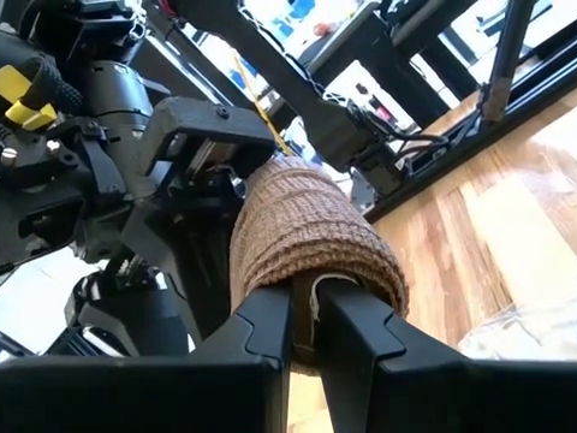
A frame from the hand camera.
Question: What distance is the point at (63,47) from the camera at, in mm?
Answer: 220

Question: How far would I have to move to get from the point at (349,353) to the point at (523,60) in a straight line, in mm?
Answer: 590

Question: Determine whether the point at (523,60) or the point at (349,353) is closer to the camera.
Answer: point at (349,353)

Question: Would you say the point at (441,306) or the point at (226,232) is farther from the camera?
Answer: point at (441,306)

